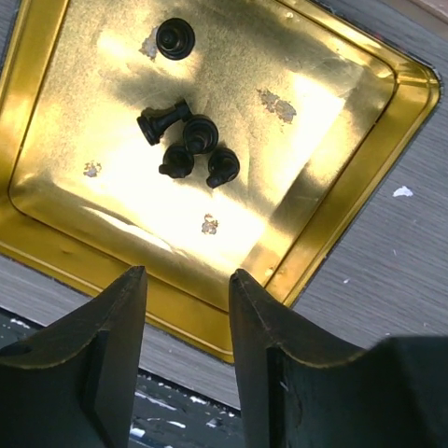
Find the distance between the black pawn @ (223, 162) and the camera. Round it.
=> I'd say 22 cm.
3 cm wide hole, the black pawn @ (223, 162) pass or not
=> yes
